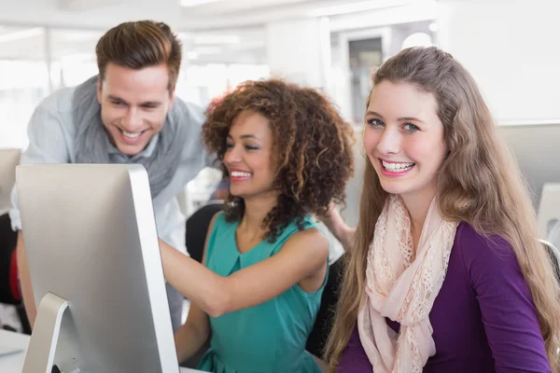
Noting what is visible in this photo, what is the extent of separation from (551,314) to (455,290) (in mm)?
160

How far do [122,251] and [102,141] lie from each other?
3.87 ft

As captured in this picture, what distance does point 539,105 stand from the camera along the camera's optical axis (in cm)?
716

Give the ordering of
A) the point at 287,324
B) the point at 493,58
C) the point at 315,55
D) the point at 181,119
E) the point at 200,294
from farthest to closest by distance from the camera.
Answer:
the point at 315,55 > the point at 493,58 > the point at 181,119 > the point at 287,324 > the point at 200,294

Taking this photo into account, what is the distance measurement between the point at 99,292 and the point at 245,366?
81cm

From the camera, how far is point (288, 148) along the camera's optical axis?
157 cm

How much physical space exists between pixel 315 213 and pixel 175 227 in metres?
0.63

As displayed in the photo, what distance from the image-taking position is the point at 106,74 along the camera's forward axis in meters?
1.77

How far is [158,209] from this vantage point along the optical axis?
6.69 ft

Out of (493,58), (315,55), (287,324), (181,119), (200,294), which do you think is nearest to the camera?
(200,294)

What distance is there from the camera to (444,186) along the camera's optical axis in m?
1.20

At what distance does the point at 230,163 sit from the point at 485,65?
6.49m

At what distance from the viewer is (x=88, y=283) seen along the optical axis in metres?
0.83

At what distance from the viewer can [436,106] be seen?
46.4 inches

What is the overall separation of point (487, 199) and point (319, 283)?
1.81 feet

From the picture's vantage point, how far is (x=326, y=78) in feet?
29.7

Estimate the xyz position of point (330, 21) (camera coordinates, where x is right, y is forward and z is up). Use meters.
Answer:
(0.71, 9.04, 2.30)

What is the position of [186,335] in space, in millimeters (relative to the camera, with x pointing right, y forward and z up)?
(-240, 1656, -381)

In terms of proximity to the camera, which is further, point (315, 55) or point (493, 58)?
point (315, 55)

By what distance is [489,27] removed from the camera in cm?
739

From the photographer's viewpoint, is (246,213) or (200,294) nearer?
(200,294)

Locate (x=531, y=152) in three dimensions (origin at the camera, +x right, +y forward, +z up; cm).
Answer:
(59, 151, 8)
